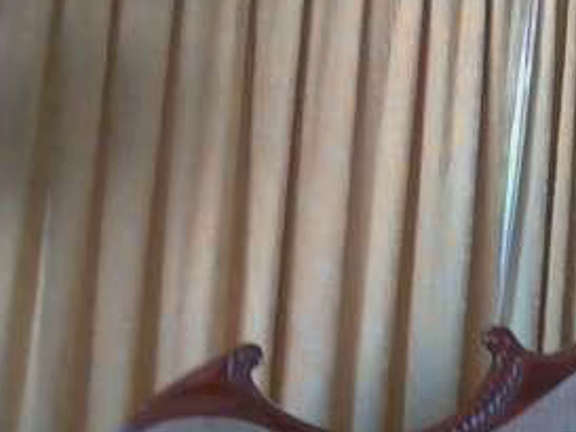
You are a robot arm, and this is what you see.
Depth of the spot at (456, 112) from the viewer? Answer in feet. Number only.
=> 7.8
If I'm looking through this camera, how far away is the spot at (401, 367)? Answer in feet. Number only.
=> 7.8
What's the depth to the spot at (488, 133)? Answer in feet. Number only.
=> 7.8
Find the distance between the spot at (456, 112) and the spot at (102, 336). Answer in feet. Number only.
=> 3.9
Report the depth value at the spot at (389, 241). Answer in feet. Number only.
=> 7.8
